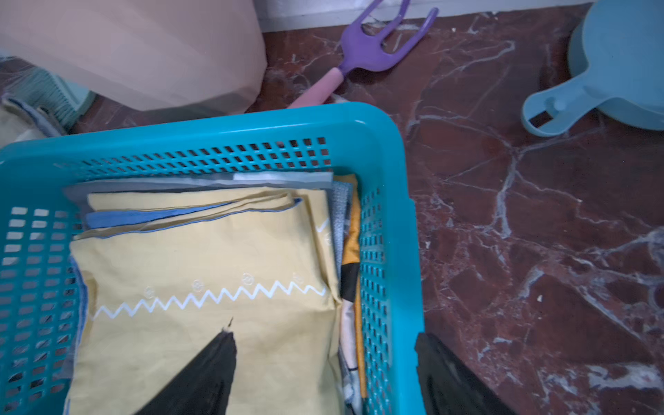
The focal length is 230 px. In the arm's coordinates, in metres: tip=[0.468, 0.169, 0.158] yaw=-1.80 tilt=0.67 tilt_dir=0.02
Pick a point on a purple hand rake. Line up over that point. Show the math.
Purple hand rake: at (374, 47)
Going straight down, the gripper lands at: (350, 295)
Offset right in the picture ≈ 0.026 m
Offset up in the picture ≈ 0.247 m
Picture right, in the arm's axes = (cos(yaw), sin(yaw)) = (cos(-1.80), sin(-1.80)) = (-0.227, -0.974)
Picture up, in the arm's axes = (-sin(yaw), cos(yaw)) = (0.974, -0.227)
Move = offset right * picture right + offset up * picture up = 0.026 * (-0.227, -0.974) + 0.247 * (0.974, -0.227) = (0.235, -0.081) m
New position = tip + move = (0.468, 0.169) + (0.235, -0.081) = (0.703, 0.088) m
Distance to move = sqrt(0.235^2 + (-0.081)^2) = 0.249 m
Lined up to begin with (within 0.02 m)? 0.249 >= 0.02, so no
